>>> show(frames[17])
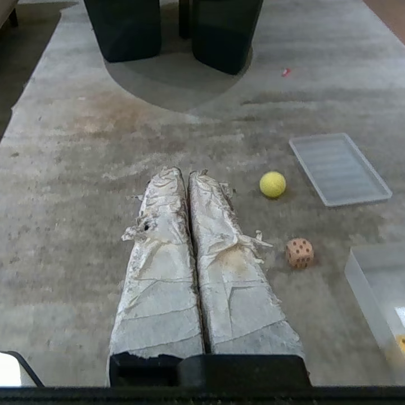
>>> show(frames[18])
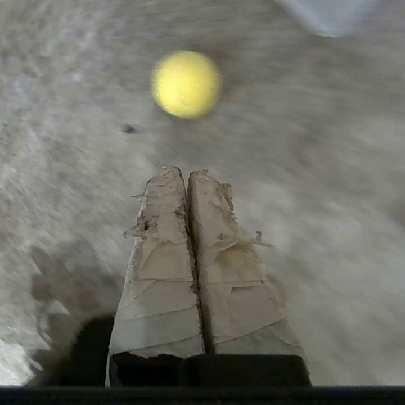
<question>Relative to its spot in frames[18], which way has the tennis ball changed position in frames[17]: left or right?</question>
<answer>right</answer>
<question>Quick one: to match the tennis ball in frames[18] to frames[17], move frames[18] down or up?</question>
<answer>down</answer>
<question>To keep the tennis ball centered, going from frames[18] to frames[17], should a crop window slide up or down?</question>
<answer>down</answer>
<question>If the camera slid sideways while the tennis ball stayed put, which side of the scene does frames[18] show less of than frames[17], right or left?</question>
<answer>left</answer>
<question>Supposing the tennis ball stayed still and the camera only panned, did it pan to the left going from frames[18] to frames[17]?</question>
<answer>yes</answer>
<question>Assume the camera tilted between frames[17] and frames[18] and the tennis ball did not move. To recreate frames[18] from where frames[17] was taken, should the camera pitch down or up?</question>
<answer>down</answer>
